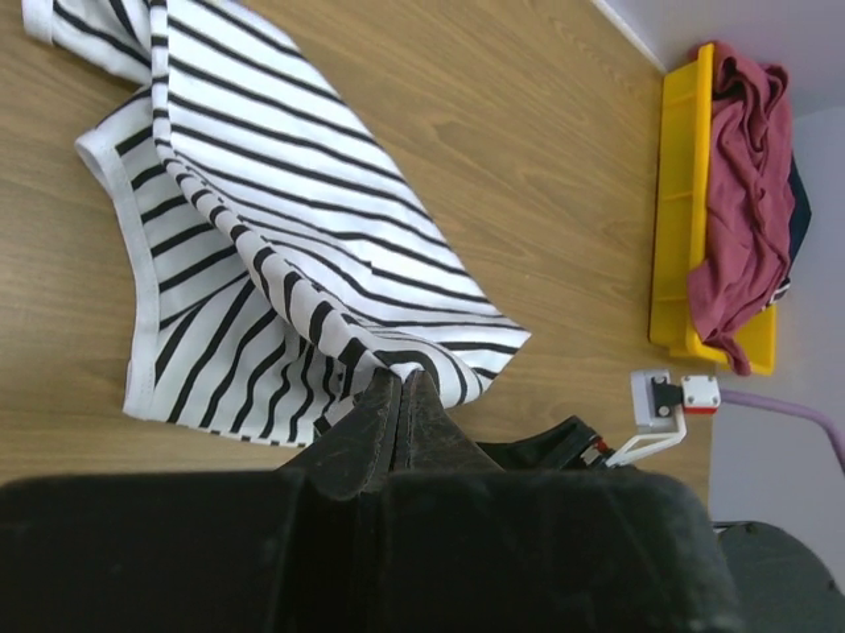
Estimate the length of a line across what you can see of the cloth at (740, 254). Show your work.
Physical size ≈ 36.0 cm
Opposite edges: (728, 356), (763, 67)
Size in the image = √((763 − 728)² + (356 − 67)²) = 291 px
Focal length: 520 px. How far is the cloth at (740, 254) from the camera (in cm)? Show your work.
Distance = focal length × physical size ÷ size in the image = 520 × 36.0 ÷ 291 = 64.3 cm
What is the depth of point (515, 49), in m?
0.47
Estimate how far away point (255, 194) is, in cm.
28.6
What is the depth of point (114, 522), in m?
0.03
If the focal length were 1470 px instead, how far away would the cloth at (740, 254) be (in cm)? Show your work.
Distance = focal length × physical size ÷ size in the image = 1470 × 36.0 ÷ 291 = 181.9 cm
